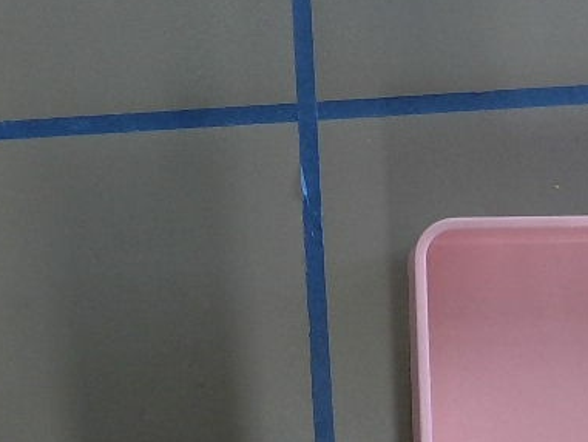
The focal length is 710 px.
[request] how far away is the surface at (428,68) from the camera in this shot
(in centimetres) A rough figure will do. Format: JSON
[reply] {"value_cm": 37}
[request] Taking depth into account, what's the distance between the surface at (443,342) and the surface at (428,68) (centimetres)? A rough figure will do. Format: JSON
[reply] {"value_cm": 14}
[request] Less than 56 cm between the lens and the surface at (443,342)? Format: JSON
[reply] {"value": true}
